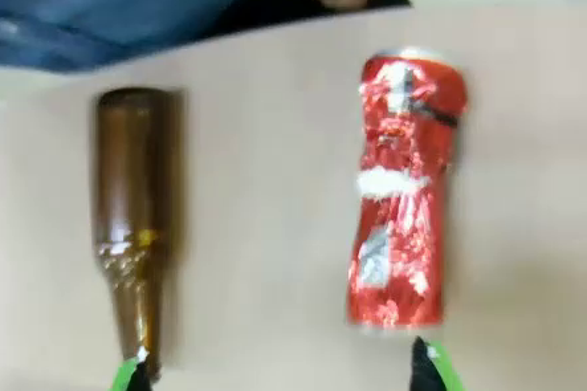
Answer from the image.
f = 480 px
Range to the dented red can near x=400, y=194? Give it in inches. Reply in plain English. Somewhere near 8.5 in.
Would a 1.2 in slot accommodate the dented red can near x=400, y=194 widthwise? Nope.
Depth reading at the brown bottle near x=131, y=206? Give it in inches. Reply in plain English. I'd estimate 11.6 in.
